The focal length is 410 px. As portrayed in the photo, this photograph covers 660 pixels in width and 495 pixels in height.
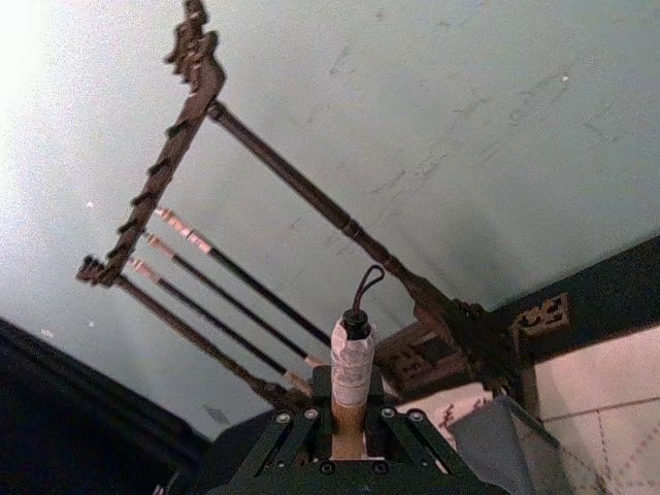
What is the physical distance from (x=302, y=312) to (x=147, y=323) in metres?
0.34

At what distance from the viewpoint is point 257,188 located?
0.45m

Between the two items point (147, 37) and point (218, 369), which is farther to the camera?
point (218, 369)

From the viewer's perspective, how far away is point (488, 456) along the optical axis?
0.25 meters

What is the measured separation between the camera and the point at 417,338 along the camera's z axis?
338 millimetres

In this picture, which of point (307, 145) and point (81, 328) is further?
point (81, 328)

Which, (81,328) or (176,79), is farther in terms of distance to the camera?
(81,328)

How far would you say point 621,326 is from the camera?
30.1 cm

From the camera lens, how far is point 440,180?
37.1cm

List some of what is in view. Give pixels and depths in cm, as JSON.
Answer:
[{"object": "handle", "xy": [351, 361], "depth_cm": 13.8}]

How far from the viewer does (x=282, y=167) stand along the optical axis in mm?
277

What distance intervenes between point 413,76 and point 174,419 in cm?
97.4

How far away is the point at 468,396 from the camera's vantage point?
0.38 meters

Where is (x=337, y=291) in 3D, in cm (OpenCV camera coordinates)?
(1.3, 5.5, 51.5)

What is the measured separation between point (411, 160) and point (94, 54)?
0.33m

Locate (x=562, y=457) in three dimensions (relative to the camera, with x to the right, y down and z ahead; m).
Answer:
(0.159, 0.142, 0.273)

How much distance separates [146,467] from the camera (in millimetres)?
955

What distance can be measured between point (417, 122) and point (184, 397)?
814mm
